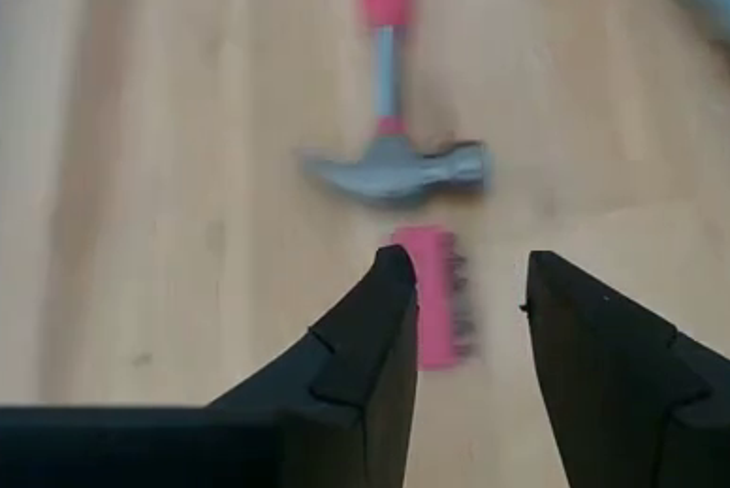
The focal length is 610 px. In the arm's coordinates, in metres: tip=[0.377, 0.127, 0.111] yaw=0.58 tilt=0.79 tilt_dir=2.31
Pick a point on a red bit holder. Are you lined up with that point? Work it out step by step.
Red bit holder: at (446, 326)
Spot straight below the gripper: (508, 362)
Offset right in the image ≈ -0.020 m
Offset up in the image ≈ 0.011 m
Image right, in the arm's axes = (cos(yaw), sin(yaw)) = (cos(0.58), sin(0.58)) = (0.836, 0.548)
Image up, in the arm's axes = (-sin(yaw), cos(yaw)) = (-0.548, 0.836)
Move = offset right × image right + offset up × image up = -0.020 × (0.836, 0.548) + 0.011 × (-0.548, 0.836) = (-0.023, -0.002) m
Goal = tip + move = (0.377, 0.127) + (-0.023, -0.002) = (0.354, 0.125) m
Distance to move = √((-0.023)² + (-0.002)²) = 0.023 m
Lined up (within 0.02 m)? 0.023 ≥ 0.02, so no
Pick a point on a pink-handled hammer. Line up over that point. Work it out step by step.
Pink-handled hammer: at (396, 176)
Spot straight below the gripper: (508, 362)
Offset right in the image ≈ -0.037 m
Offset up in the image ≈ 0.064 m
Image right, in the arm's axes = (cos(yaw), sin(yaw)) = (cos(0.58), sin(0.58)) = (0.836, 0.548)
Image up, in the arm's axes = (-sin(yaw), cos(yaw)) = (-0.548, 0.836)
Move = offset right × image right + offset up × image up = -0.037 × (0.836, 0.548) + 0.064 × (-0.548, 0.836) = (-0.066, 0.033) m
Goal = tip + move = (0.377, 0.127) + (-0.066, 0.033) = (0.311, 0.160) m
Distance to move = √((-0.066)² + 0.033²) = 0.074 m
Already lined up (within 0.02 m)? 0.074 ≥ 0.02, so no
